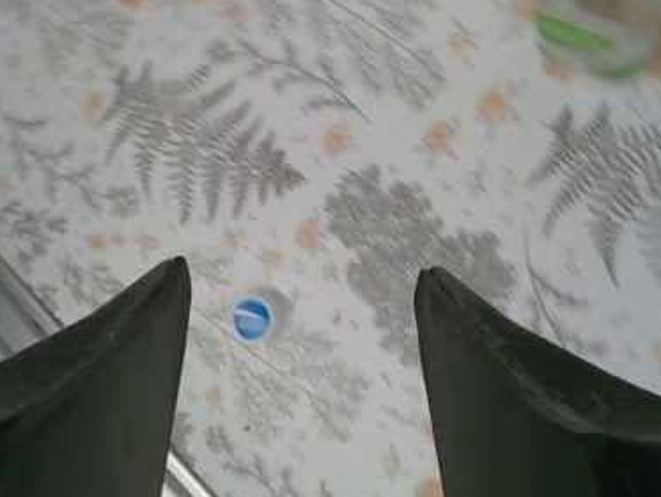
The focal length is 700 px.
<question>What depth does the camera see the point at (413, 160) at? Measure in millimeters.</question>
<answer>404 millimeters</answer>
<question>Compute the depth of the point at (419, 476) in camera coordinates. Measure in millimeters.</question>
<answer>406 millimeters</answer>
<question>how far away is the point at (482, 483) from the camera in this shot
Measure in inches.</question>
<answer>3.9 inches</answer>
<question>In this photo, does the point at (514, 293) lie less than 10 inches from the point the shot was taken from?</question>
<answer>no</answer>
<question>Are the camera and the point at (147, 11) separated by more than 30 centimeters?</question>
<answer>yes</answer>
